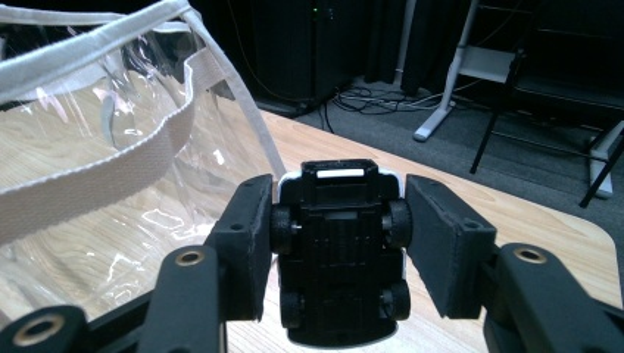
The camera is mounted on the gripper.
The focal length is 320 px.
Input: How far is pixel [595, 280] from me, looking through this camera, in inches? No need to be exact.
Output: 11 inches from the camera.
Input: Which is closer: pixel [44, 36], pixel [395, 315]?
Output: That would be pixel [395, 315].
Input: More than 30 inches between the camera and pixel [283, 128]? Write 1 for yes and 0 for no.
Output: 0
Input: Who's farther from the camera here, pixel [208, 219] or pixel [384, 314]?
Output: Pixel [208, 219] sits farther back.
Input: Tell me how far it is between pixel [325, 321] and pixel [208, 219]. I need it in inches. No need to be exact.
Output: It comes to 10 inches.
